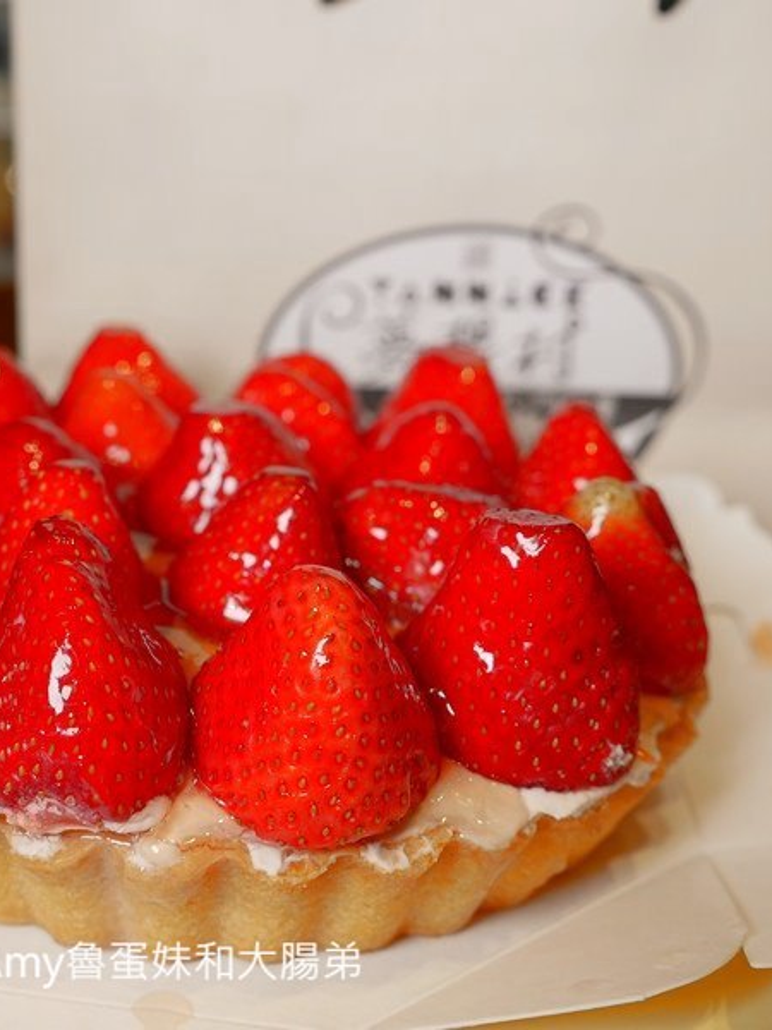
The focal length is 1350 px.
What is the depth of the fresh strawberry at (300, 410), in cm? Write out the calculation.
Edges: (259, 363), (356, 457)
Real size ≈ 2.8 cm
Size in pixels = sqrt((356 - 259)^2 + (457 - 363)^2) = 135 px
Distance from the camera = focal length * real size / size in pixels = 1350 * 2.8 / 135 = 28.0 cm
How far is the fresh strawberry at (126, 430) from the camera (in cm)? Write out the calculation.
Edges: (77, 384), (156, 464)
Real size ≈ 2.4 cm
Size in pixels = sqrt((156 - 77)^2 + (464 - 384)^2) = 112 px
Distance from the camera = focal length * real size / size in pixels = 1350 * 2.4 / 112 = 28.9 cm
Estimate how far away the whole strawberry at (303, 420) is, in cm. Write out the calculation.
Edges: (259, 363), (357, 457)
Real size ≈ 2.8 cm
Size in pixels = sqrt((357 - 259)^2 + (457 - 363)^2) = 136 px
Distance from the camera = focal length * real size / size in pixels = 1350 * 2.8 / 136 = 27.8 cm
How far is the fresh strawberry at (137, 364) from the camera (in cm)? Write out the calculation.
Edges: (59, 397), (198, 395)
Real size ≈ 3.1 cm
Size in pixels = sqrt((198 - 59)^2 + (397 - 395)^2) = 139 px
Distance from the camera = focal length * real size / size in pixels = 1350 * 3.1 / 139 = 30.1 cm
